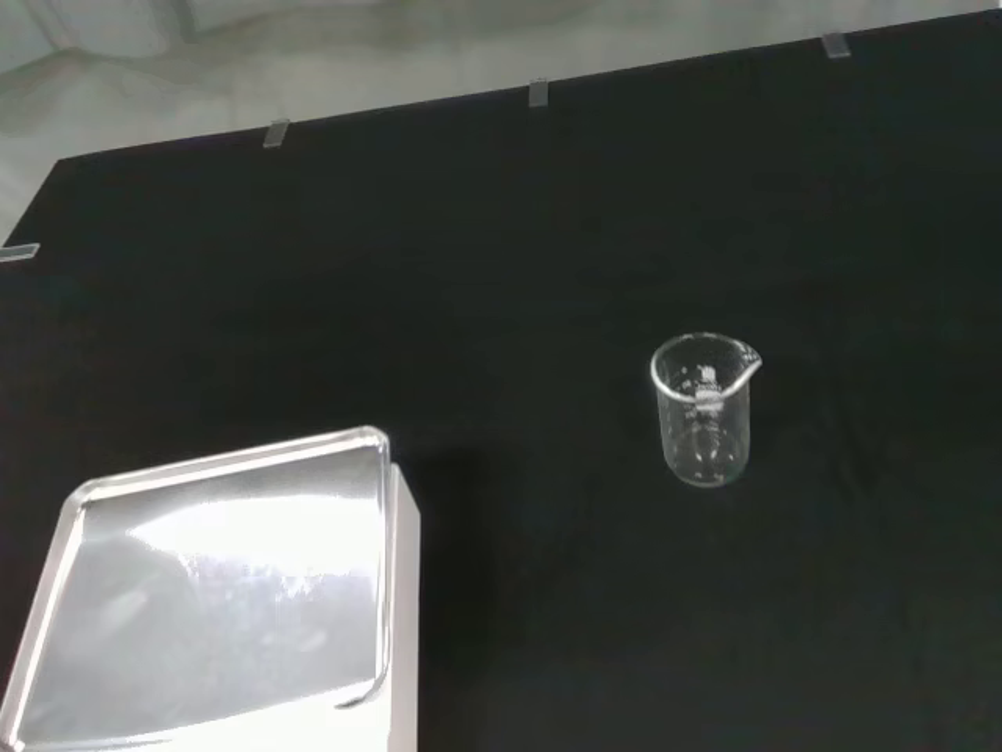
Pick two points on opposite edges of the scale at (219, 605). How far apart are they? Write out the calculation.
True size ≈ 19.1 cm
Edge pixels: (36, 589), (395, 589)
Apparent size = 395 - 36 = 359 px
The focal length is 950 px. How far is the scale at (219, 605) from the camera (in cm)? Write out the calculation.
Depth = focal length · true size / apparent size = 950 · 19.1 / 359 = 50.5 cm
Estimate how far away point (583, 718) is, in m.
0.477
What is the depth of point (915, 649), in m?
0.470
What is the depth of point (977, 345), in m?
0.595
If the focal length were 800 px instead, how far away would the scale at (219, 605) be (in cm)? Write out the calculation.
Depth = focal length · true size / apparent size = 800 · 19.1 / 359 = 42.6 cm
